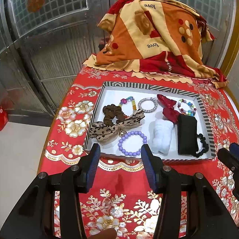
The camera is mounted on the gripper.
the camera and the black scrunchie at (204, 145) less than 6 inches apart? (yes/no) no
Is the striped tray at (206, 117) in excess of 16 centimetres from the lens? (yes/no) yes
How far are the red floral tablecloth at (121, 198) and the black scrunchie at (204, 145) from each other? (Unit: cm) A string stretched from the red floral tablecloth at (121, 198) to the black scrunchie at (204, 145) would measure 25.5 centimetres.
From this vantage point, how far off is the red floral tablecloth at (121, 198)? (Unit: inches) Along the camera's viewing axis, the red floral tablecloth at (121, 198) is 7.9 inches out.
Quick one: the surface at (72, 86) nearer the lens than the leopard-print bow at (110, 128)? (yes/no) no
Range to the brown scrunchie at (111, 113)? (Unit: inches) The brown scrunchie at (111, 113) has a depth from the camera of 11.8 inches.
